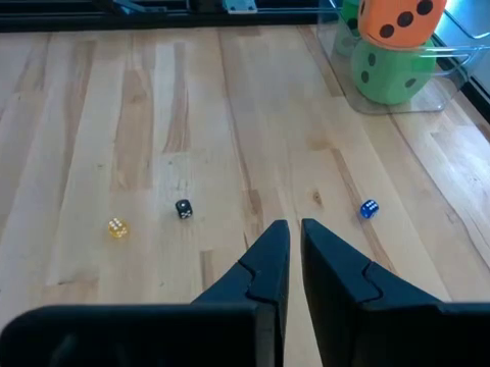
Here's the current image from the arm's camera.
Question: Is it false or true that the small black die at 184,208 lies on the side of the blue die at 370,207 opposite the right?
Answer: True

Question: If the gripper drifted off the orange die at 399,21 and ended up over the small black die at 184,208, which way did it drift, right or left?
Answer: Left

Question: If you crop this photo from the bottom edge upward, is the blue die at 370,207 the last of the two to be cut away, compared with the orange die at 399,21?
Answer: No

Question: Using the usual image convention with the origin at the top-left corner, which has a greater row index: the small black die at 184,208 or the orange die at 399,21?
Answer: The small black die

